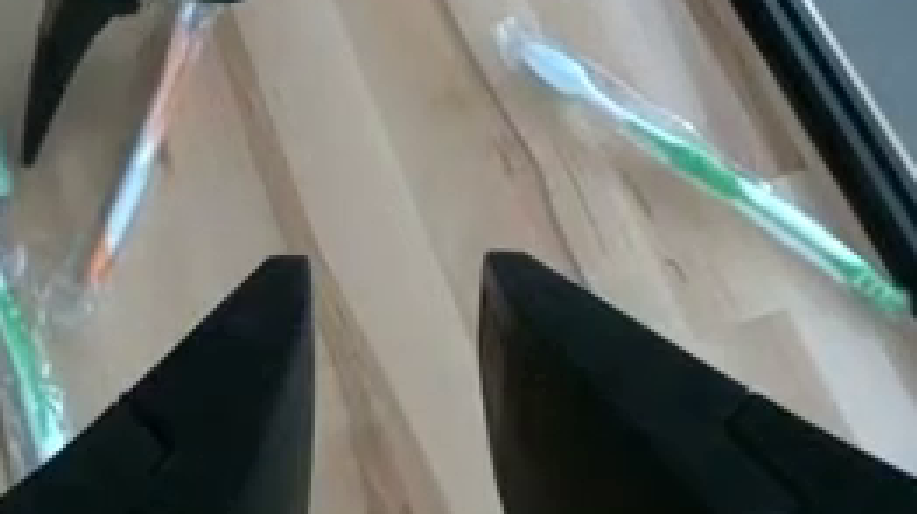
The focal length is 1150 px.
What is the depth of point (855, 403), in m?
0.443
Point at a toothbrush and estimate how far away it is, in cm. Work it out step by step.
Location: (575, 78)
Edge pixels: (503, 29), (909, 302)
Span in the image = sqrt((909 - 503)**2 + (302 - 29)**2) = 489 px
Actual span ~ 19.9 cm
Depth = focal length * actual span / span in the image = 1150 * 19.9 / 489 = 46.8 cm
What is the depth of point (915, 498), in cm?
6.5
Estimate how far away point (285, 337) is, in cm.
8.7
